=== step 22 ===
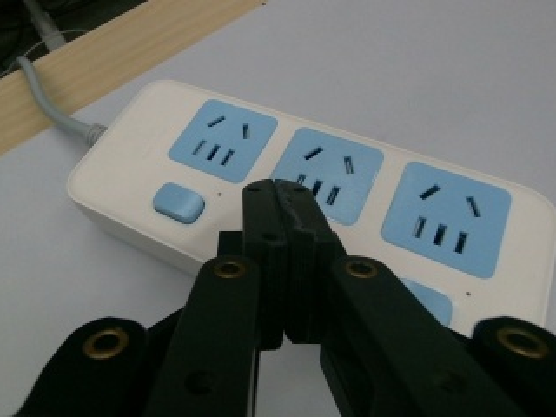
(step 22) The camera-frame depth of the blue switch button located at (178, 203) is 131 millimetres.
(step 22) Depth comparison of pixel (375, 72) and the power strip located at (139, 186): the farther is pixel (375, 72).
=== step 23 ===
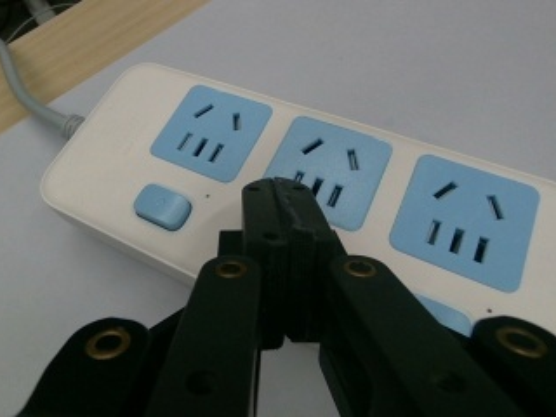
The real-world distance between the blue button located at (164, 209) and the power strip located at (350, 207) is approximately 57 millimetres.
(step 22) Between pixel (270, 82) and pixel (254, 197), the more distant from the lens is pixel (270, 82).
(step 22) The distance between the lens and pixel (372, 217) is 128 millimetres.
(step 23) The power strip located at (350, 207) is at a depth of 116 millimetres.
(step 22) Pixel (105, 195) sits 138 millimetres from the camera.
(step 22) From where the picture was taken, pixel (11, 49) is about 1188 millimetres away.
